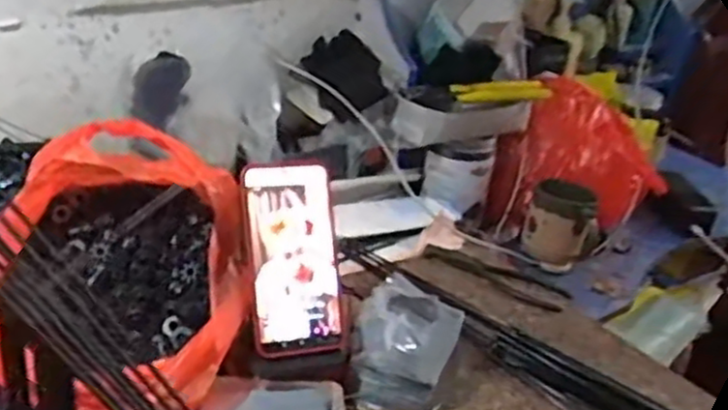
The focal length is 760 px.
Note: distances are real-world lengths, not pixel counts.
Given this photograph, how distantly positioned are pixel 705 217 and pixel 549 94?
321mm

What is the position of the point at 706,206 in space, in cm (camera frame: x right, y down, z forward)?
(51.9, 0.2, 114.4)

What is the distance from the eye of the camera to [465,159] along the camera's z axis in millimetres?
1003

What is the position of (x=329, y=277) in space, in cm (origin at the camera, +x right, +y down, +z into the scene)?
(-3.0, 6.2, 65.3)

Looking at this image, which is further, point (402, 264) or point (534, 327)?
point (402, 264)

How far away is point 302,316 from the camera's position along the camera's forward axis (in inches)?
25.29

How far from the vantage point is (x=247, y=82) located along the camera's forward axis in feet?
2.71

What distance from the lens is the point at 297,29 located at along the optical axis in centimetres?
101.8

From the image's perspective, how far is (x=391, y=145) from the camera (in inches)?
37.79

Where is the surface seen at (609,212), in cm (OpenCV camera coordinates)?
(33.3, 1.0, 102.5)

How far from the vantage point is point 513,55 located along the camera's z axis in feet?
3.72

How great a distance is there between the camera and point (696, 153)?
1431mm

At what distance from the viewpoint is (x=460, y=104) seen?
0.98m

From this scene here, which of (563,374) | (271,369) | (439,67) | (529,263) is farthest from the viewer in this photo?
(439,67)

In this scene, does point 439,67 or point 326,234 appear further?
point 439,67

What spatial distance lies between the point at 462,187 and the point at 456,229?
0.08 metres

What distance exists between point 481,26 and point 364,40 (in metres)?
0.16

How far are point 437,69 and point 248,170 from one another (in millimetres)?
536

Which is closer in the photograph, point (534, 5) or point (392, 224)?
point (392, 224)

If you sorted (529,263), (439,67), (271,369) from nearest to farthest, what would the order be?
(271,369) < (529,263) < (439,67)

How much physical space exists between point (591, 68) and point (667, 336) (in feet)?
1.57

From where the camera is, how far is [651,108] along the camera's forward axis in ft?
4.16

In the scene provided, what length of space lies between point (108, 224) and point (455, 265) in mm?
403
